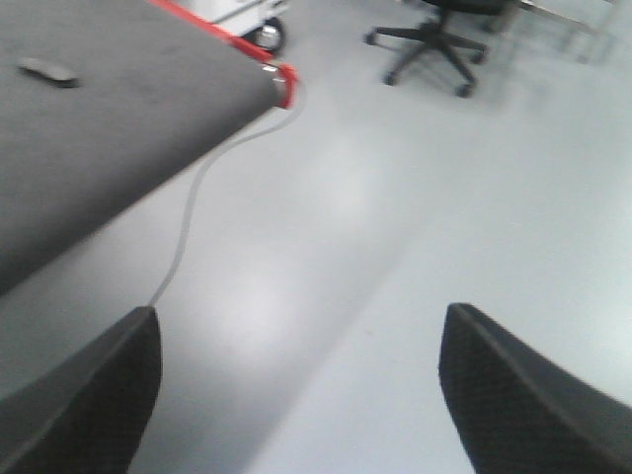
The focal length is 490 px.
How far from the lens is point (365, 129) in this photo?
2089 mm

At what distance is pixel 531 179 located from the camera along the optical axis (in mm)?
2000

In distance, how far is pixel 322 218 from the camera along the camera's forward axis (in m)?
1.72

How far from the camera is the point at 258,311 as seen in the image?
4.707 feet

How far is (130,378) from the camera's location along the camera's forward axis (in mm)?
99

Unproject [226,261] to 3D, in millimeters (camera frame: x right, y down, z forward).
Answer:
(-246, 145, 1543)

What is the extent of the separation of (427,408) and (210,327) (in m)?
0.63

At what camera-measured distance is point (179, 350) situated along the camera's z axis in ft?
4.35

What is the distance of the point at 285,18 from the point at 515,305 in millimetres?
1920

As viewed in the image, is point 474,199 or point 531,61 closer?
point 474,199

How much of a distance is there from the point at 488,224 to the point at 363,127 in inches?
26.03

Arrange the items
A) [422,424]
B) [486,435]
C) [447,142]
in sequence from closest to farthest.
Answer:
[486,435]
[422,424]
[447,142]

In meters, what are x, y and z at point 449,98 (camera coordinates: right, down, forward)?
(0.695, -0.560, 2.336)

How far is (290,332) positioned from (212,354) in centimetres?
22.6

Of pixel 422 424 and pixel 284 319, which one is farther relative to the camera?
pixel 284 319

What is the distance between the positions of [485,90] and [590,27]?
106.0cm

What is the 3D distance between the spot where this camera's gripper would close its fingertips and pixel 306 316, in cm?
135.0

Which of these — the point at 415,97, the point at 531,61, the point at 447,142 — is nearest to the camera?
the point at 447,142

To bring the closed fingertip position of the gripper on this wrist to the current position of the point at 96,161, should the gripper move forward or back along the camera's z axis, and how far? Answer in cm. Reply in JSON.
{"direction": "forward", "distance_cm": 57.8}

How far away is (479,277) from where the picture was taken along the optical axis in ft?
5.31

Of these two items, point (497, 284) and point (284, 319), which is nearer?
point (284, 319)

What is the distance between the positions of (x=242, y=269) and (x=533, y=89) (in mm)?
1848

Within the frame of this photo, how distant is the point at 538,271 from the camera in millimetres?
1670

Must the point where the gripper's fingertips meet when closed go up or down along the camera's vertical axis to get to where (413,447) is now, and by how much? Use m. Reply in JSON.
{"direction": "down", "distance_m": 0.552}

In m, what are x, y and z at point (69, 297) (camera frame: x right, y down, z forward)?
(-0.663, 0.233, 1.388)

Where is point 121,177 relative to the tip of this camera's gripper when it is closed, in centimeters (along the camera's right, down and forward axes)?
(-26.0, -8.4, 57.6)

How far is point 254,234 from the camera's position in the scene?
1.63 metres
